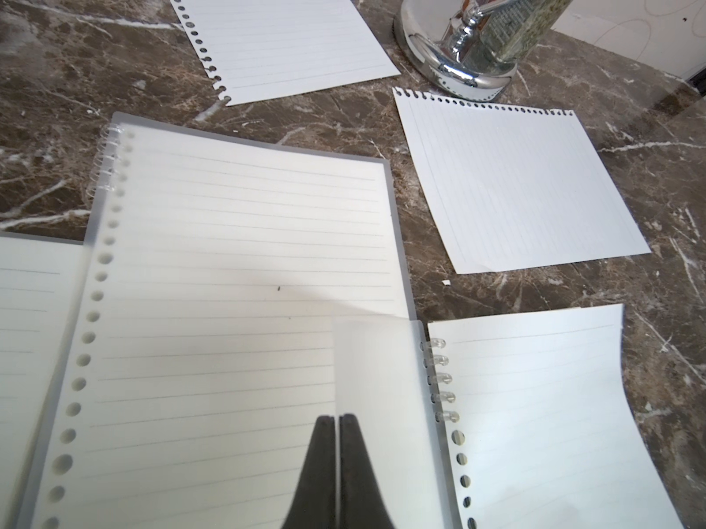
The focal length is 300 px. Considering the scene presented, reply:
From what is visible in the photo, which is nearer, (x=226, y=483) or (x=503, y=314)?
(x=226, y=483)

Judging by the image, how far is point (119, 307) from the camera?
0.465 ft

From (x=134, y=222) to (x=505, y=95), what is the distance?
1.250ft

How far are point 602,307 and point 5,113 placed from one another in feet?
1.454

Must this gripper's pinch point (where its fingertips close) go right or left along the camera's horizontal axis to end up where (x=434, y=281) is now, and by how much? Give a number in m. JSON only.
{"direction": "right", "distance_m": 0.064}

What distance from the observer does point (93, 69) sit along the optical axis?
189 millimetres

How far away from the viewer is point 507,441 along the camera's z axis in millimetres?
188

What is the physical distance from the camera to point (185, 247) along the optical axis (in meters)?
0.163

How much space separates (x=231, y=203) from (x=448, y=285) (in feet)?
0.521

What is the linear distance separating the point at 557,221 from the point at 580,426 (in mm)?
166

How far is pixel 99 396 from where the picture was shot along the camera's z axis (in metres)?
0.127

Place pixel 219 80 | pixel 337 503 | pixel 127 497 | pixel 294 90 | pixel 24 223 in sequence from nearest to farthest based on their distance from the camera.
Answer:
pixel 337 503, pixel 127 497, pixel 24 223, pixel 219 80, pixel 294 90

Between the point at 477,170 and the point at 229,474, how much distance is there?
0.283 meters

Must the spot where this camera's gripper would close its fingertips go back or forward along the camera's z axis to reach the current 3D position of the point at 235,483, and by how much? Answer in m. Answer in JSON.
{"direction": "forward", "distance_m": 0.038}

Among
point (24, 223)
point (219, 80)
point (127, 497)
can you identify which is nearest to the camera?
point (127, 497)

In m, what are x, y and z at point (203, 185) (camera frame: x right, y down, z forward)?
(-0.094, -0.046, 0.180)

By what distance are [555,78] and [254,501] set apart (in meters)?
0.523

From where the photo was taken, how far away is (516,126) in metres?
0.329

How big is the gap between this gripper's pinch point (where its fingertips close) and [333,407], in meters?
0.068

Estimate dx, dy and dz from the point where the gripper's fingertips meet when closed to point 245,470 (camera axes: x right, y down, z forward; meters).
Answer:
(-0.045, 0.041, 0.042)

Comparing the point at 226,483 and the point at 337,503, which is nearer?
the point at 337,503

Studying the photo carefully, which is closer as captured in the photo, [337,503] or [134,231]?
[337,503]

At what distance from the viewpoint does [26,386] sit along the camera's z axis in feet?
0.393

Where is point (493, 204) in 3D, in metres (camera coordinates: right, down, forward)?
(0.123, -0.049, 0.270)

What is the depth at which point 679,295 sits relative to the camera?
31.0cm

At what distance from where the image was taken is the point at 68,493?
11.3 cm

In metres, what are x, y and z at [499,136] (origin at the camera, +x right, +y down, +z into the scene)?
(0.148, -0.122, 0.311)
